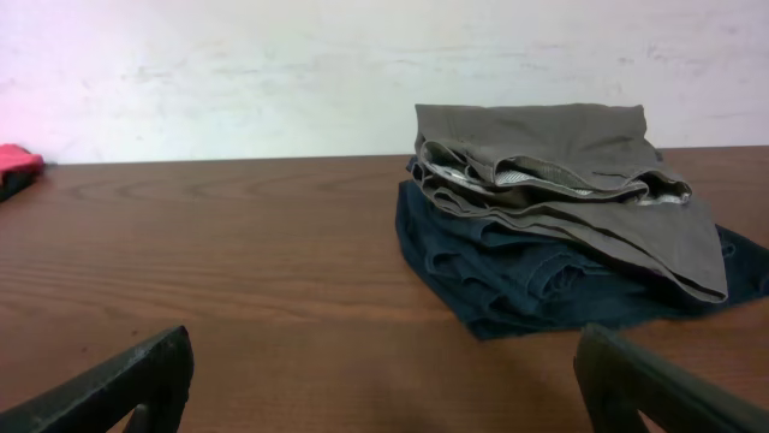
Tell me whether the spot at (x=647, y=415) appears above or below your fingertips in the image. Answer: below
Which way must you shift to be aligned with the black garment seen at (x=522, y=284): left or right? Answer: right
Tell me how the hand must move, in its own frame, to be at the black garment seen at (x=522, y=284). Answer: right: 4.5 inches; down: 4.5 inches; forward: 7.8 inches
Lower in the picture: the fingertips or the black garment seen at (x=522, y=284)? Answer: the fingertips
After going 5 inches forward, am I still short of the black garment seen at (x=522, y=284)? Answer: yes
